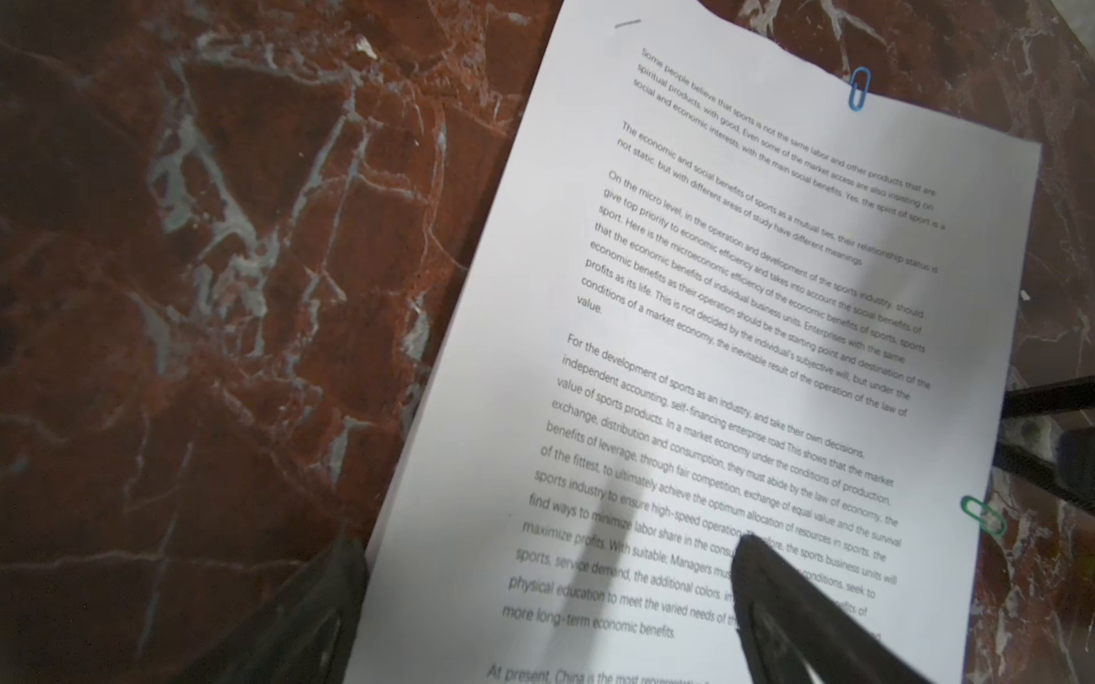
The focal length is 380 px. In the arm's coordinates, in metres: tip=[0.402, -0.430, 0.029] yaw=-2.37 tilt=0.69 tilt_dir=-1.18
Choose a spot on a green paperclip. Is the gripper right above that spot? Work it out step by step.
Green paperclip: pixel (986, 516)
Going straight down, the gripper lands at: (528, 533)
Gap right in the image ≈ 0.207 m
Gap up in the image ≈ -0.013 m, ignoring height (the point only appears above the landing spot because of the viewpoint)
Image right, in the arm's axes = (cos(yaw), sin(yaw)) = (cos(-2.37), sin(-2.37)) = (-0.717, -0.697)
Image up, in the arm's axes = (-sin(yaw), cos(yaw)) = (0.697, -0.717)
Move = gap right × image right + gap up × image up = 0.207 × (-0.717, -0.697) + (-0.013) × (0.697, -0.717) = (-0.157, -0.135) m
New position = tip + move = (0.402, -0.430) + (-0.157, -0.135) = (0.245, -0.565) m
Distance to move = √((-0.157)² + (-0.135)²) = 0.207 m
Lined up (within 0.02 m)? 0.207 ≥ 0.02, so no
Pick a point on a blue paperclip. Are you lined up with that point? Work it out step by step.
Blue paperclip: pixel (864, 69)
Going straight down, the gripper lands at: (528, 533)
Gap right in the image ≈ 0.164 m
Gap up in the image ≈ 0.182 m
Image right, in the arm's axes = (cos(yaw), sin(yaw)) = (cos(-2.37), sin(-2.37)) = (-0.717, -0.697)
Image up, in the arm's axes = (-sin(yaw), cos(yaw)) = (0.697, -0.717)
Move = gap right × image right + gap up × image up = 0.164 × (-0.717, -0.697) + 0.182 × (0.697, -0.717) = (0.009, -0.245) m
New position = tip + move = (0.402, -0.430) + (0.009, -0.245) = (0.411, -0.675) m
Distance to move = √(0.009² + (-0.245)²) = 0.245 m
Lined up (within 0.02 m)? 0.245 ≥ 0.02, so no
